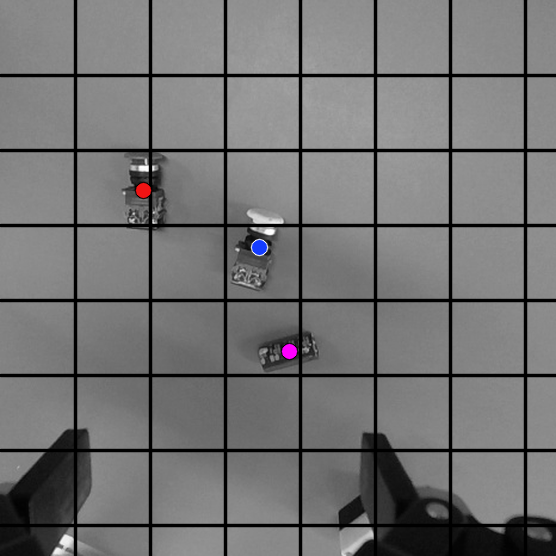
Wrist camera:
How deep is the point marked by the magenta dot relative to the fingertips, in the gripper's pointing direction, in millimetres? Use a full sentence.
Projected onto the approach axis, the distance from the fingertips to the point marked by the magenta dot comes to 336 mm.
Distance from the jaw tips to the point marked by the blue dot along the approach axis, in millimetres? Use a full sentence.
The remaining forward travel before the fingers are even with the point marked by the blue dot is 317 mm.
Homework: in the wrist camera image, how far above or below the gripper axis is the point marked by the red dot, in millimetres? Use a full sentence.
Viewed through the wrist-mounted camera, the point marked by the red dot is displaced vertically from the gripper's boresight by 111 mm up.
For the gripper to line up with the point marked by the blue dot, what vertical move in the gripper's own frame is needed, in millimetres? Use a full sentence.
Relative to where the jaws point in the wrist view, the point marked by the blue dot is 53 mm up.
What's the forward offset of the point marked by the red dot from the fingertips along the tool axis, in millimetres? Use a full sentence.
Depth-wise, along the approach, the point marked by the red dot lies in front of the fingers by 324 mm.
